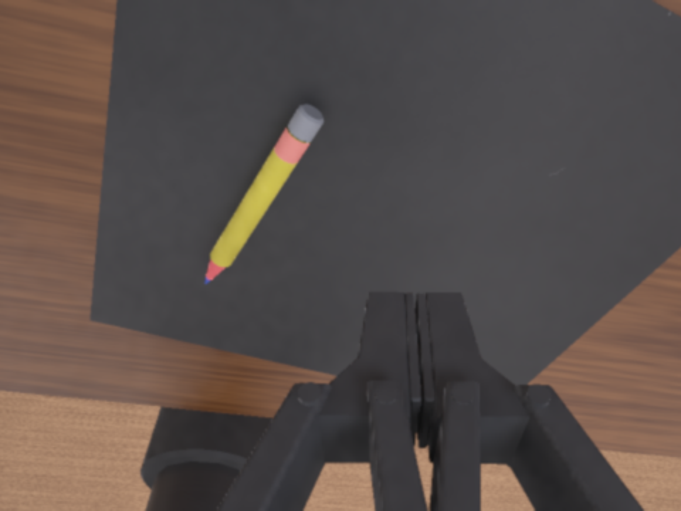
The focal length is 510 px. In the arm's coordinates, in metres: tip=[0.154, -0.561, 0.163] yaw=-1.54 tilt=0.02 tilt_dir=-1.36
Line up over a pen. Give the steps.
Pen: at (266, 186)
Where the gripper would land: (395, 139)
Offset right in the image ~ -0.050 m
Offset up in the image ~ -0.014 m
Image right, in the arm's axes = (cos(yaw), sin(yaw)) = (cos(-1.54), sin(-1.54)) = (0.031, -1.000)
Image up, in the arm's axes = (-sin(yaw), cos(yaw)) = (1.000, 0.031)
Move = offset right * image right + offset up * image up = -0.050 * (0.031, -1.000) + (-0.014) * (1.000, 0.031) = (-0.016, 0.050) m
Goal = tip + move = (0.154, -0.561) + (-0.016, 0.050) = (0.138, -0.511) m
Length of the move = sqrt((-0.016)**2 + 0.050**2) = 0.052 m
Lined up before the move (within 0.02 m)? 0.052 >= 0.02, so no
